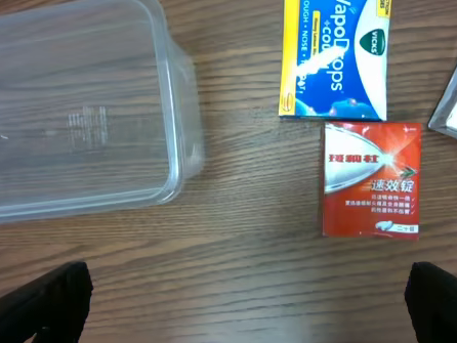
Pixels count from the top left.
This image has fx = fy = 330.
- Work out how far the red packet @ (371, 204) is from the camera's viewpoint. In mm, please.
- ~249 millimetres
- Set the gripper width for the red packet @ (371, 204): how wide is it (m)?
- ~0.069 metres
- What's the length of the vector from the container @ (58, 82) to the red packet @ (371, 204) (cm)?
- ~30.3 centimetres
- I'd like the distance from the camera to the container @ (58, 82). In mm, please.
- ~319 millimetres
